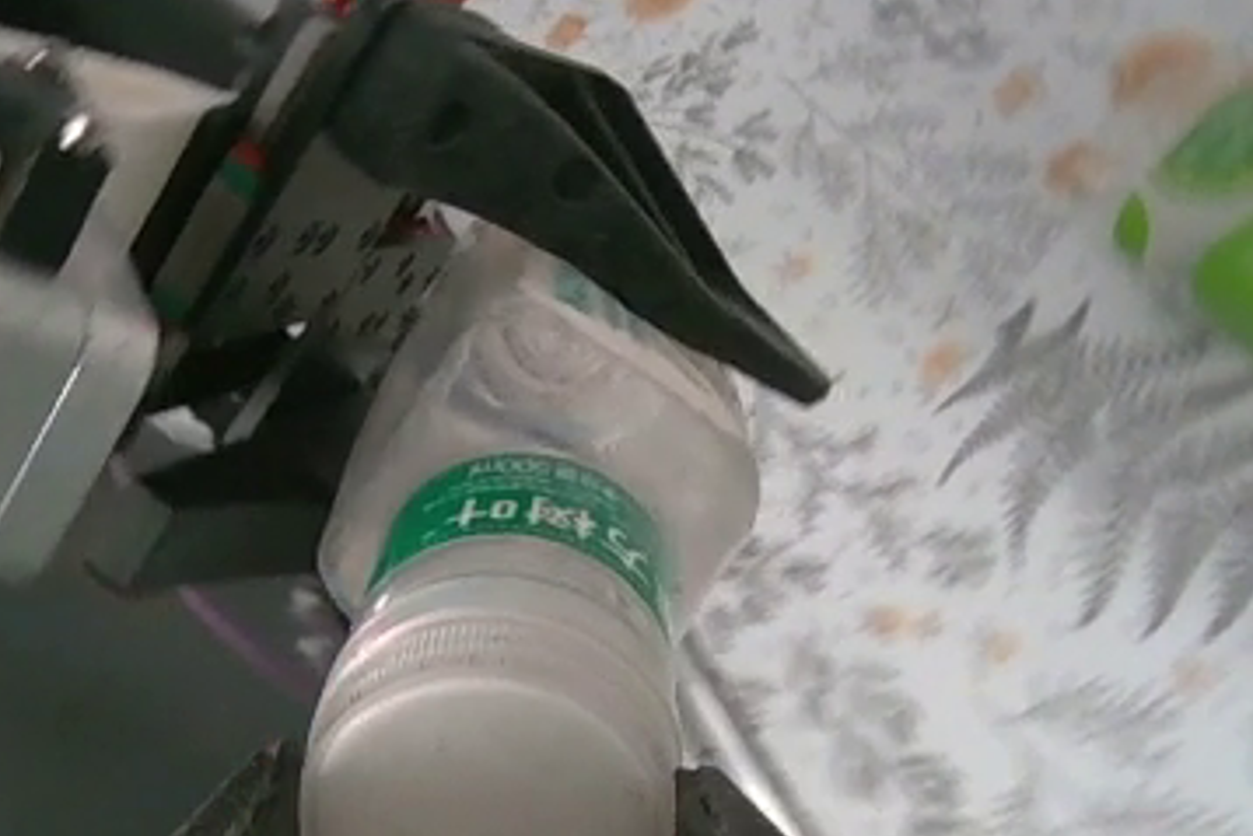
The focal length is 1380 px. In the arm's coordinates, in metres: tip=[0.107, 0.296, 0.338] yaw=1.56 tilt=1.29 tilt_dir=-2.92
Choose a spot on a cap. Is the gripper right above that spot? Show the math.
Cap: at (491, 736)
Spot straight below the gripper: (494, 783)
Gap right in the picture ≈ 0.011 m
Gap up in the picture ≈ 0.001 m
Picture right, in the arm's axes = (cos(yaw), sin(yaw)) = (cos(1.56), sin(1.56)) = (0.011, 1.000)
Picture up, in the arm's axes = (-sin(yaw), cos(yaw)) = (-1.000, 0.011)
Move = gap right * picture right + gap up * picture up = 0.011 * (0.011, 1.000) + 0.001 * (-1.000, 0.011) = (-0.001, 0.011) m
New position = tip + move = (0.107, 0.296) + (-0.001, 0.011) = (0.106, 0.307) m
Distance to move = sqrt((-0.001)^2 + 0.011^2) = 0.011 m
Lined up (within 0.02 m)? 0.011 < 0.02, so yes
